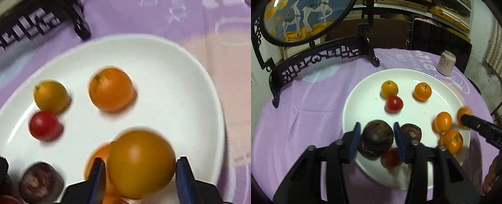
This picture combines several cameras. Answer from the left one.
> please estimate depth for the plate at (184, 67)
0.192 metres.
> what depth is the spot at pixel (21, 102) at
0.278 metres.
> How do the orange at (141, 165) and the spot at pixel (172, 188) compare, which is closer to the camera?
The orange at (141, 165).
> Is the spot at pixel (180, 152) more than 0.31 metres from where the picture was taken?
No.
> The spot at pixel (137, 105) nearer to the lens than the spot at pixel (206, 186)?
No.
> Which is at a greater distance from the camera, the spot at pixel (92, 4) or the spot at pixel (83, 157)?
The spot at pixel (92, 4).
